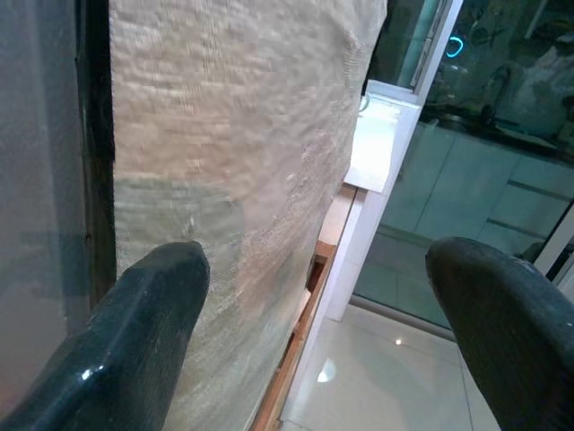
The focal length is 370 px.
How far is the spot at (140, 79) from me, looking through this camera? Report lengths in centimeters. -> about 9.6 cm
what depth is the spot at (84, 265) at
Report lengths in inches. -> about 4.5 in
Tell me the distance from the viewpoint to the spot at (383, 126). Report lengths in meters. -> about 0.873 m
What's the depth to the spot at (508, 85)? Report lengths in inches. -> about 40.2 in
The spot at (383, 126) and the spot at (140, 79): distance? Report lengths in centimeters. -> about 84.1 cm
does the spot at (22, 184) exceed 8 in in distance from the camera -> nope
